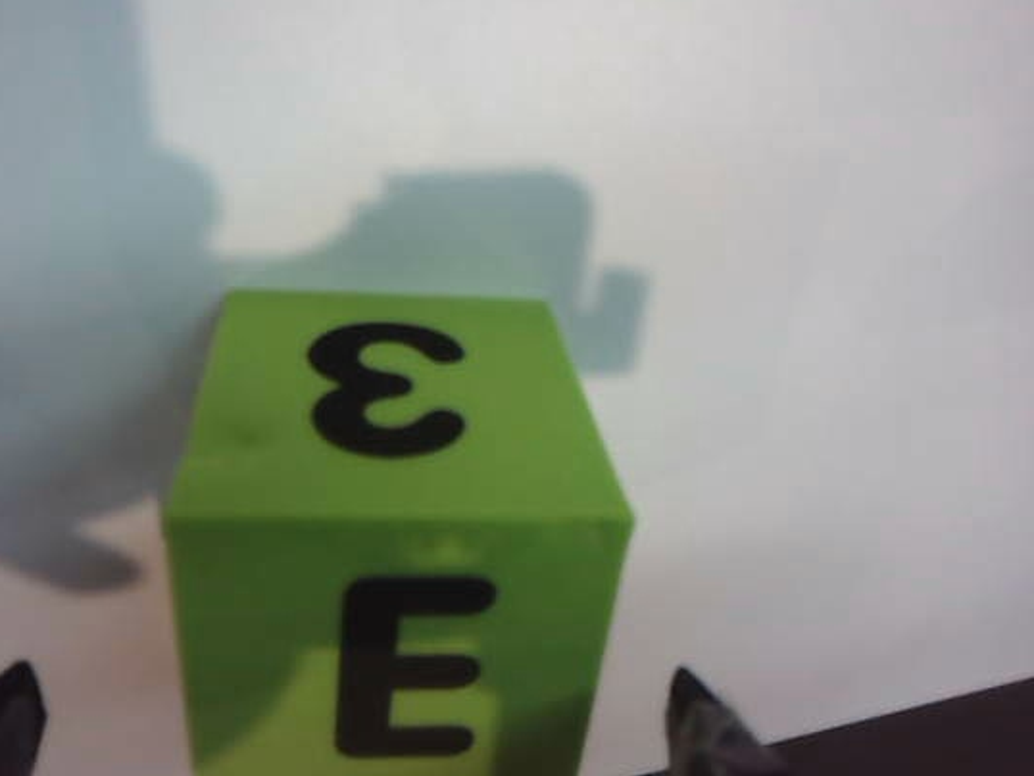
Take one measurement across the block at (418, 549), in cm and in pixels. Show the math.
Physical size ≈ 4.8 cm
Opposite edges: (168, 549), (623, 549)
Size in the image = 623 - 168 = 455 px
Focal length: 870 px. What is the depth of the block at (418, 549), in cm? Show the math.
Distance = focal length · physical size / size in the image = 870 · 4.8 / 455 = 9.2 cm
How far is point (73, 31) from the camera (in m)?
0.113
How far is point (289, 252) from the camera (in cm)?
13.1
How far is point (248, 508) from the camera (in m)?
0.091
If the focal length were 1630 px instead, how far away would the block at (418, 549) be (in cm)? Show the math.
Distance = focal length · physical size / size in the image = 1630 · 4.8 / 455 = 17.2 cm
